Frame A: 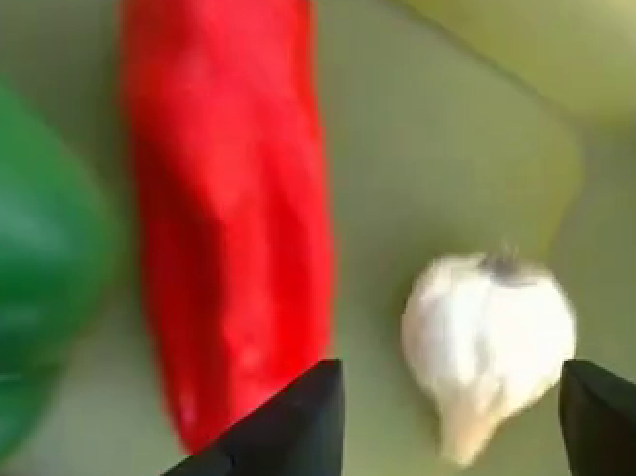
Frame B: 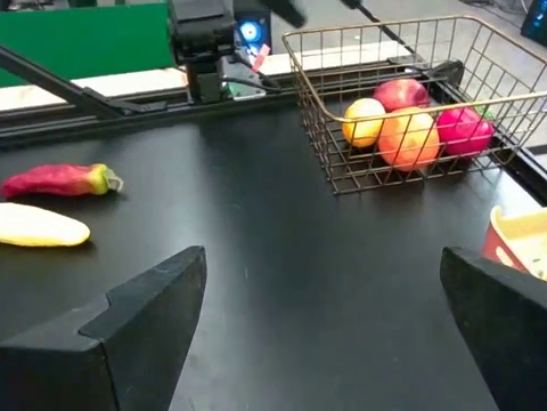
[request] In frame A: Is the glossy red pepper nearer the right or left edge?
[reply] Left.
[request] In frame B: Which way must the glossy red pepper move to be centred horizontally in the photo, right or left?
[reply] Right.
